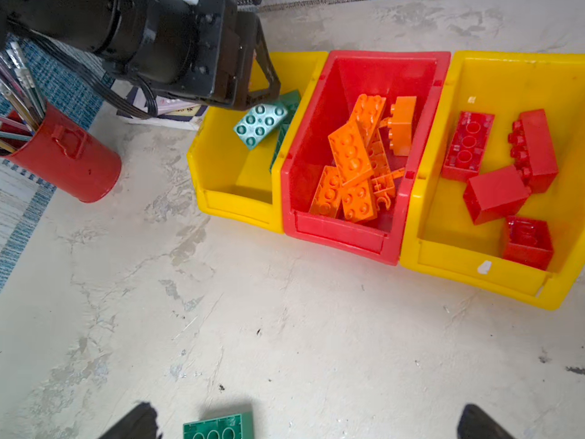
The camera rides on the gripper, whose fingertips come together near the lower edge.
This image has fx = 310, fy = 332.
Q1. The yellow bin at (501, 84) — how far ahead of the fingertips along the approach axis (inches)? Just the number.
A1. 9.6

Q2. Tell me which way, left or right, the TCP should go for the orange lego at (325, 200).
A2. right

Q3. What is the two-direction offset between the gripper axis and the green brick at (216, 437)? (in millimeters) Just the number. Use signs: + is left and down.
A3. (+83, +187)

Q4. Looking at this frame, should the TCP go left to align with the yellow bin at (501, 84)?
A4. no

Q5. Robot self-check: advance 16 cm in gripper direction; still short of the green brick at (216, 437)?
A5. no

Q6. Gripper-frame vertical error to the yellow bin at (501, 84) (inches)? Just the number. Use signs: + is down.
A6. -3.6

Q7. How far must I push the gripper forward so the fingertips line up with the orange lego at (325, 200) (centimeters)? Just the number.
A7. 26.3

